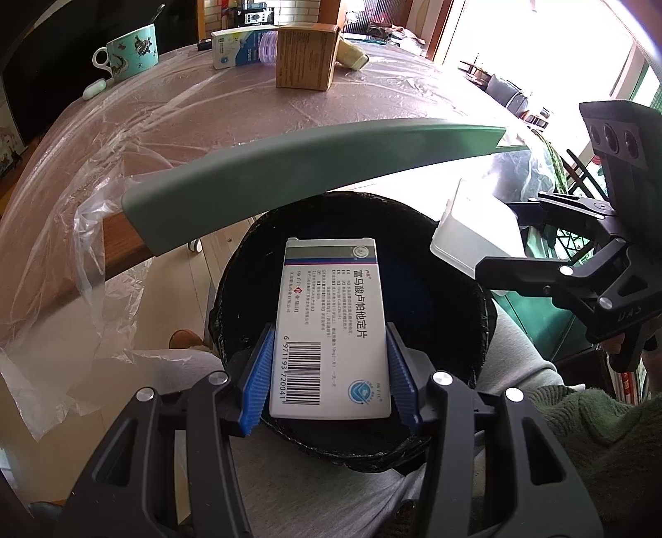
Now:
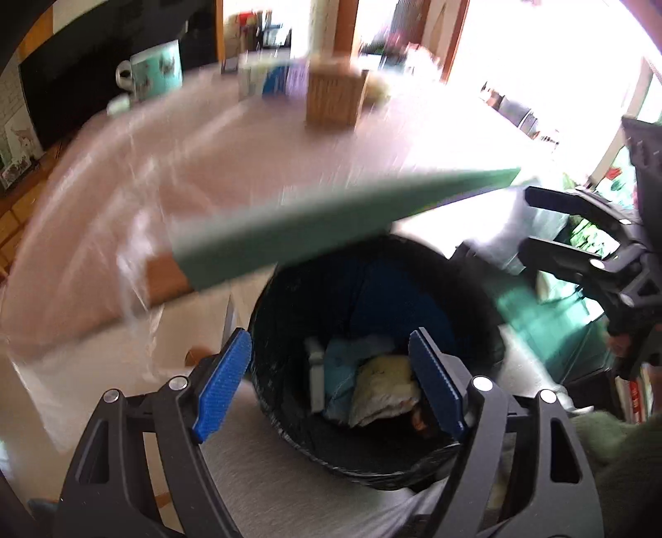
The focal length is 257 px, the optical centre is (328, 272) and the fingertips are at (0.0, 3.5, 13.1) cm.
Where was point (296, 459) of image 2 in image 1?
[270, 439]
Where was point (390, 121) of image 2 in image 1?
[364, 87]
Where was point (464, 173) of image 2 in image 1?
[440, 123]
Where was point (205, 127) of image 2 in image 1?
[176, 97]
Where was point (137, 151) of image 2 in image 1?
[108, 125]
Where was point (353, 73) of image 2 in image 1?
[326, 29]
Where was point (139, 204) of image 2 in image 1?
[103, 173]
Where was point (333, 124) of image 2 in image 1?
[304, 87]
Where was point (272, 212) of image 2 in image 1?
[227, 158]
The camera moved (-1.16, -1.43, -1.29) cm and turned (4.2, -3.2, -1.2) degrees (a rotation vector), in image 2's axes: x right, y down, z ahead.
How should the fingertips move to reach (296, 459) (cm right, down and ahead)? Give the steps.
In image 1: (270, 439)
Lens distortion: too large to triangulate
Depth ≈ 20.5 cm
Right of the camera ≈ -3.3 cm
Down from the camera ≈ 18.8 cm
From the fingertips = (right, down, depth) - fingertips = (-3.3, 18.8, 20.5) - (0.0, 3.5, 13.1) = (-3.3, 15.3, 7.4) cm
Is that point where the fingertips would close? no
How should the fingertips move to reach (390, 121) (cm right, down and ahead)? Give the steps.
In image 1: (364, 87)
Lens distortion: noticeable, but triangulation still works here
Without the rotation = (364, 87) rotated by (-4.2, 3.2, 1.2) degrees = (380, 114)
Shift in x = 380 - 390 = -10 px
Pixels from centre = 380 - 328 = 52 px
Depth = (focal length * move right - pixels from centre * move ahead) / shift = (257 * (-1.16) - 52 * (-1.29)) / (-10) = (-298.12 - (-67.08)) / (-10) = -231.04 / (-10) = 23.1 cm
Right of the camera ≈ 6.5 cm
Down from the camera ≈ -15.9 cm
From the fingertips = (right, down, depth) - fingertips = (6.5, -15.9, 23.1) - (0.0, 3.5, 13.1) = (6.5, -19.4, 10.0) cm
Is that point where the fingertips would close? no
